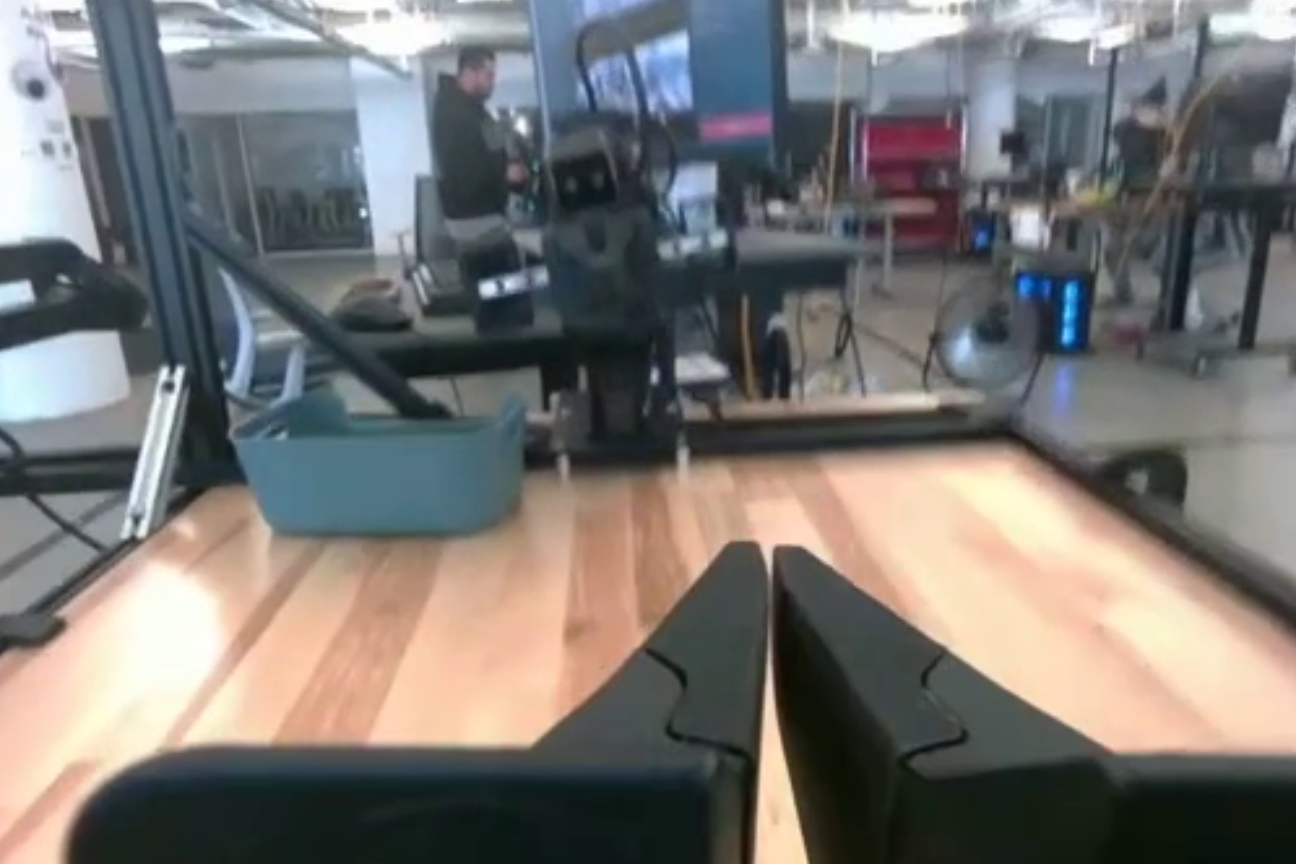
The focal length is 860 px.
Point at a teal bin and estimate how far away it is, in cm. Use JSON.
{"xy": [355, 477], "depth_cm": 60.9}
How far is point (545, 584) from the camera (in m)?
0.551
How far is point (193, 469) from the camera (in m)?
0.714
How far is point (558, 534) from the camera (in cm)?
62.4
